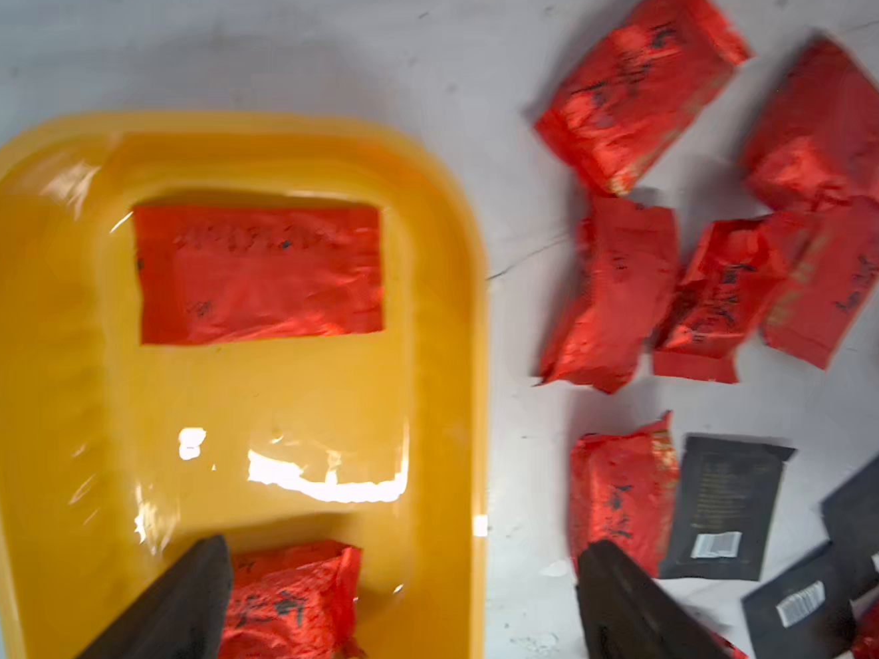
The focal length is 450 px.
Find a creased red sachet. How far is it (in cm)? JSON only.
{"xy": [657, 69], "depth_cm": 20.1}
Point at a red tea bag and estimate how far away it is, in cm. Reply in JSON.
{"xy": [290, 614], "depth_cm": 20.1}
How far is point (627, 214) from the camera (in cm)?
21.4
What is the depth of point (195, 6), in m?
0.183
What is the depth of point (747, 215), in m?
0.252
